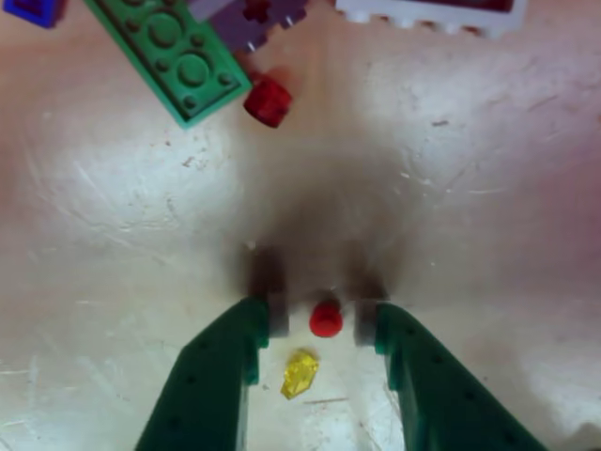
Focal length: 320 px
* **the table located at (487,215) camera range:** 6 cm
* **distance camera to the surface at (75,37):** 4 cm
* **the yellow chip located at (299,373) depth from viewpoint:** 7 cm
